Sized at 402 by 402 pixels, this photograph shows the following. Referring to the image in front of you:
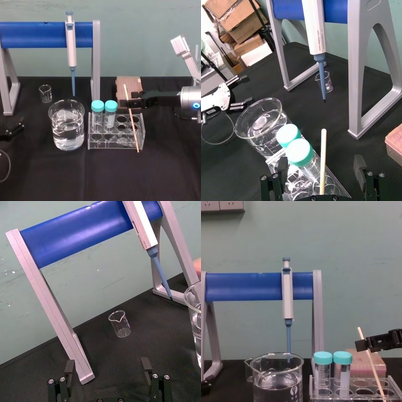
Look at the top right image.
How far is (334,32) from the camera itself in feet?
3.228

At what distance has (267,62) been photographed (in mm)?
782

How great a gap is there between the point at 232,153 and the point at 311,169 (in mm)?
282

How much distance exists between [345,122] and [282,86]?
11.45 inches

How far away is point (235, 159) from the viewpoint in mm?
406

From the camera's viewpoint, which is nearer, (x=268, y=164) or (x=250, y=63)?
(x=268, y=164)

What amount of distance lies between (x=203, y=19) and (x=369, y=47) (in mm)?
2332

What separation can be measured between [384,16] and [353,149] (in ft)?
0.750

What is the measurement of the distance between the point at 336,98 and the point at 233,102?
0.263 metres

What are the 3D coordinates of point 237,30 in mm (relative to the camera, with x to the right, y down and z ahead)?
(-639, -704, 1697)

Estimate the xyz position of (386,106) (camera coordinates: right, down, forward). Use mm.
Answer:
(176, 12, 331)

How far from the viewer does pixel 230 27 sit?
1.617m

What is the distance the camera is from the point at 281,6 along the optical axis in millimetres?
372

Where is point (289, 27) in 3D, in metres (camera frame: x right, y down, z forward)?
(-0.108, -0.669, 1.532)

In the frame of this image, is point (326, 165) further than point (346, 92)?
No

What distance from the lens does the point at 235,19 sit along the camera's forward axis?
63.24 inches

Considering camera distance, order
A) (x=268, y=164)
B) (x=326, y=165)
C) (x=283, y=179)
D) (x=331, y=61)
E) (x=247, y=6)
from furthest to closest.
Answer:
1. (x=247, y=6)
2. (x=331, y=61)
3. (x=326, y=165)
4. (x=268, y=164)
5. (x=283, y=179)

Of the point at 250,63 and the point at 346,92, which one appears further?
the point at 250,63

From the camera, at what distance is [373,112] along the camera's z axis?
33.3 centimetres

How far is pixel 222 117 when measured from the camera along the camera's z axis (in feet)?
1.869

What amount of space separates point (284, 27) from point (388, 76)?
4.656 feet

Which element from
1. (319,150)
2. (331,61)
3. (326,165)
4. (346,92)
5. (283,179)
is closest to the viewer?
(283,179)

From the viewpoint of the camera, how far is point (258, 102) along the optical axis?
331mm
